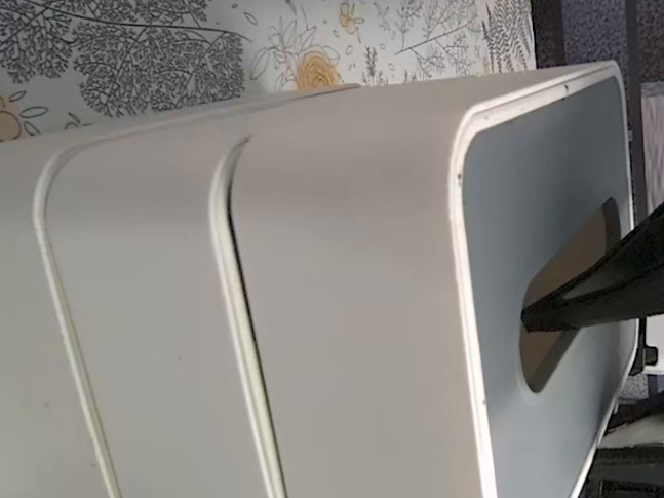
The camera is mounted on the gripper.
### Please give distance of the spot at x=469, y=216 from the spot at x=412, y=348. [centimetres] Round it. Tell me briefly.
~3 centimeters

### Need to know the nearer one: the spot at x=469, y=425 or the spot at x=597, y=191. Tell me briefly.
The closer one is the spot at x=469, y=425.

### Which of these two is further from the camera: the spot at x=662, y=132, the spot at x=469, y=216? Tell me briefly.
the spot at x=662, y=132

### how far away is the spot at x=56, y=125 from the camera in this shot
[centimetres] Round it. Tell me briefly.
Looks like 28 centimeters.

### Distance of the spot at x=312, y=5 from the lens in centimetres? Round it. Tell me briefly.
40 centimeters from the camera.

